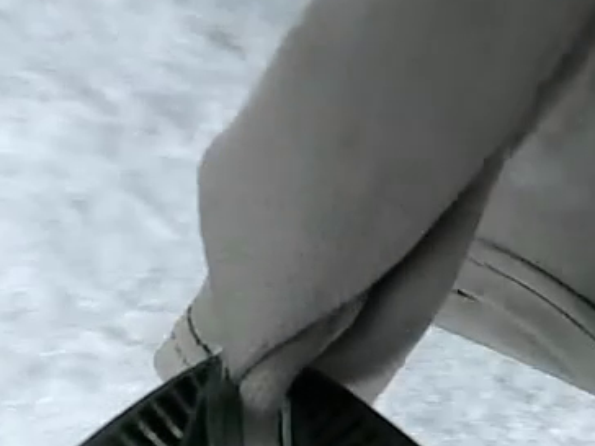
How far is point (x=147, y=355) from where the picture was taken?
=> 25.9 cm.
Estimate depth: point (x=340, y=445).
=> 10.7 cm.
Give the range difference of point (x=36, y=322) relative to point (x=224, y=432).
=> 14.5 cm.
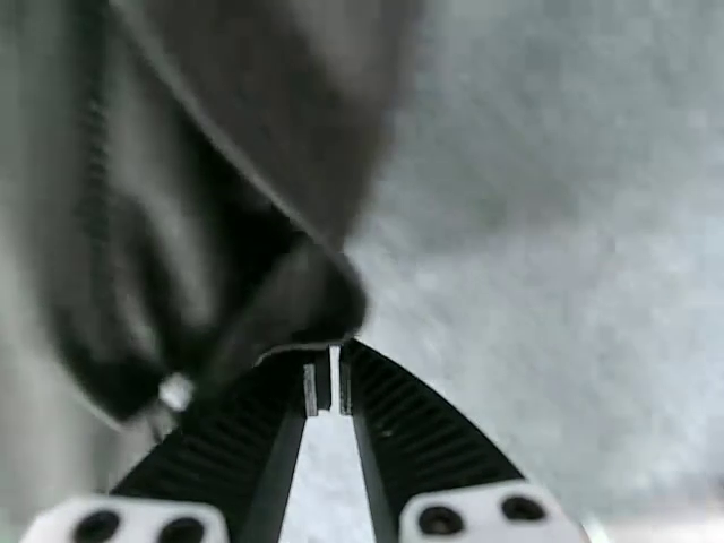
How far is point (x=183, y=448) from where the picture was taken?
=> 9.1 cm.
Estimate depth: point (x=269, y=481).
=> 8.9 cm.
Give the range difference of point (x=523, y=332) relative to point (x=402, y=169).
=> 2.6 cm.
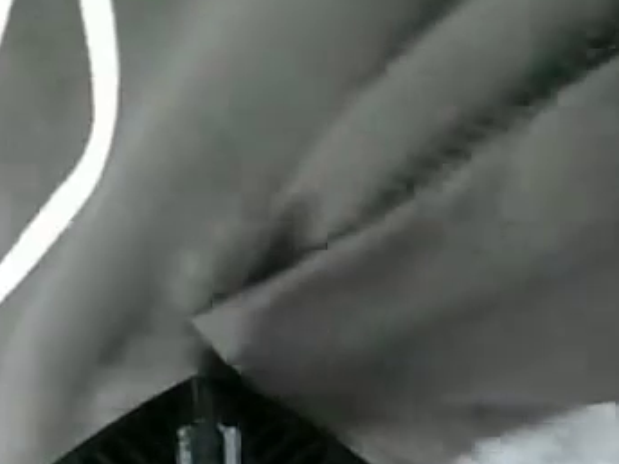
How far is point (x=6, y=116) from where the picture was taken?
=> 11.3 cm.
Estimate depth: point (x=179, y=369).
=> 13.1 cm.
